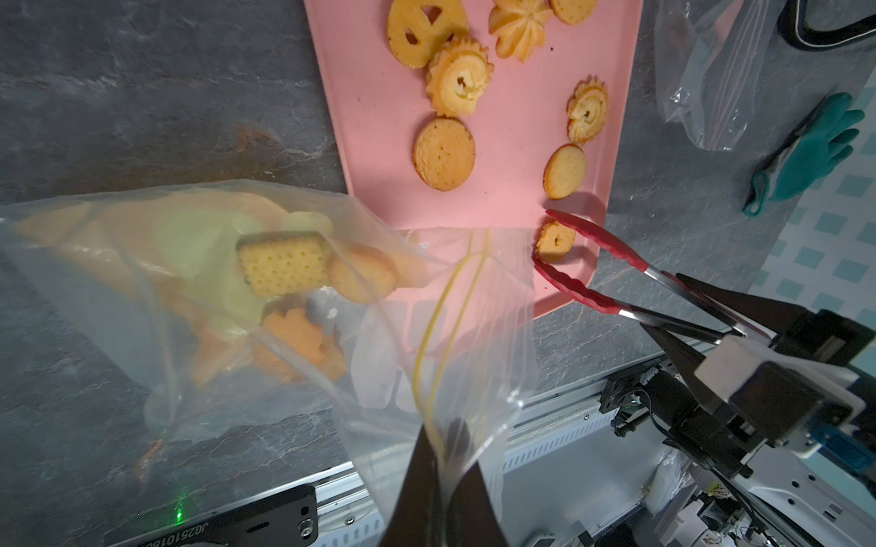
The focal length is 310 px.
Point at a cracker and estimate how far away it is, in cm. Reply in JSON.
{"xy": [284, 266], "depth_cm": 16.7}
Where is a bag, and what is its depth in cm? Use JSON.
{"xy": [257, 301], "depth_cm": 17.8}
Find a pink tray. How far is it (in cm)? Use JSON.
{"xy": [375, 92], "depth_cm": 16.8}
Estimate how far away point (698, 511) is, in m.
1.070
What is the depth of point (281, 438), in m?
0.236
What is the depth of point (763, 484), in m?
0.368
